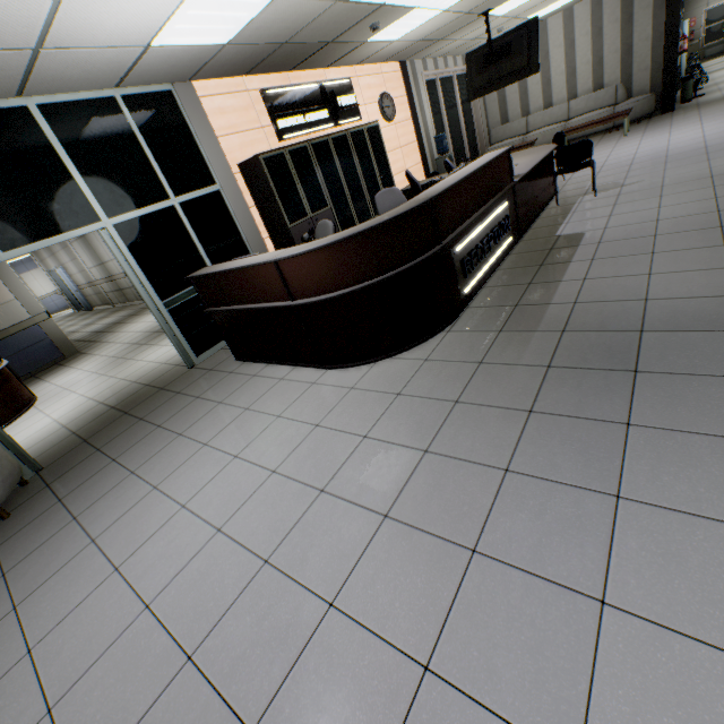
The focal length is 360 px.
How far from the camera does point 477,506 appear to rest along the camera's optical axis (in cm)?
186

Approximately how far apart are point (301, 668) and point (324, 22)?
647cm

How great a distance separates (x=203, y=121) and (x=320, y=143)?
6.09 ft

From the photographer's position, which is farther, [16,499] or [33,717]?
[16,499]

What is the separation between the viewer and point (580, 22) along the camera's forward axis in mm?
10039

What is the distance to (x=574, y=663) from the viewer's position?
124 cm

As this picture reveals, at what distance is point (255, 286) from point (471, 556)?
118 inches

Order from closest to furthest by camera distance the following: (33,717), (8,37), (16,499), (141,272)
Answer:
1. (33,717)
2. (8,37)
3. (16,499)
4. (141,272)

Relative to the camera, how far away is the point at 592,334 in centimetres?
276

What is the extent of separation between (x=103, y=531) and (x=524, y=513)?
115 inches

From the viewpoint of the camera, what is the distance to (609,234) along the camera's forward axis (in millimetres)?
4250

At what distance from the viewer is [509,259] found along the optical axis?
15.2 feet

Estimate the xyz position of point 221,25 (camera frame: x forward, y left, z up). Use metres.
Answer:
(3.75, 1.46, 3.49)

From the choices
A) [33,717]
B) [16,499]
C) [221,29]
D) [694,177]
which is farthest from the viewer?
[694,177]

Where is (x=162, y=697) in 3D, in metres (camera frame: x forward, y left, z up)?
(1.58, 0.87, -1.47)

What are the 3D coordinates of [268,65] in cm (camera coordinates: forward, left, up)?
(541, 139, 444)

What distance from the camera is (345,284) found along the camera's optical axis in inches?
124

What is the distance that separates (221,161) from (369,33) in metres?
3.19

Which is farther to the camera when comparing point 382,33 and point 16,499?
point 382,33

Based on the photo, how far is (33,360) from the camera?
27.3 ft

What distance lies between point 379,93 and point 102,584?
31.4 feet

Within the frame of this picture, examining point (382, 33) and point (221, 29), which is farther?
point (382, 33)

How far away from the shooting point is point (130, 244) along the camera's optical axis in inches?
177
